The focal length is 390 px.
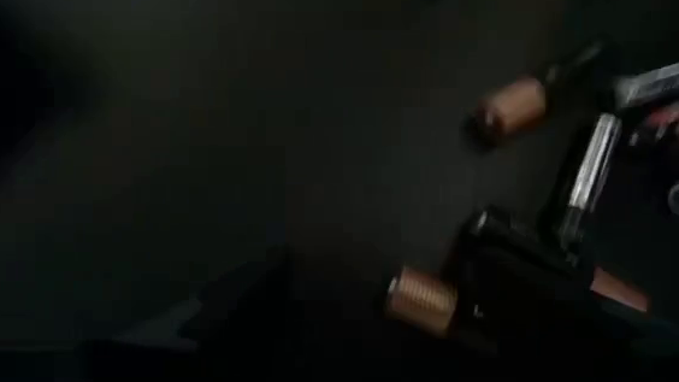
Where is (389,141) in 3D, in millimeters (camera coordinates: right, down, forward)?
(16, -16, 125)

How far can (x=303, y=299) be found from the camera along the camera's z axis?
11.3 centimetres

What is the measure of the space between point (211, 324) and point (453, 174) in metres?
0.087

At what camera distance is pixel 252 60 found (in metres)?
0.131

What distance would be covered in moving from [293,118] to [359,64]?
0.029 metres

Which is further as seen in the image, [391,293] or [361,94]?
[361,94]

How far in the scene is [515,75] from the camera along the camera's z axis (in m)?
0.131

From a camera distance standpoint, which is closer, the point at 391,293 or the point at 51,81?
the point at 391,293

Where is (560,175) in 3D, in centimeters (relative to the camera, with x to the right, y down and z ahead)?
(7.0, -0.5, 12.2)

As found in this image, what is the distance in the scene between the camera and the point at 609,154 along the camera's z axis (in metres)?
0.117

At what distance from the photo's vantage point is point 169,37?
0.437ft

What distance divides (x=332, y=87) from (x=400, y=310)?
73 millimetres

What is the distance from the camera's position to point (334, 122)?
12.6cm

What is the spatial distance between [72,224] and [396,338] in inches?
4.00

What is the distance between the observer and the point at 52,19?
0.134m

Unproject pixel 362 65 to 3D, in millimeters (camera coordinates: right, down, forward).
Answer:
(8, -42, 131)

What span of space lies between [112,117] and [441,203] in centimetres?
10.8

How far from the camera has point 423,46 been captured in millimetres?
134

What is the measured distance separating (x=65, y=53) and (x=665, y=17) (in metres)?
0.210

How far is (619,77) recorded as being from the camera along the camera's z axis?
0.128 meters

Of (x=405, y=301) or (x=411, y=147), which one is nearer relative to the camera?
(x=405, y=301)
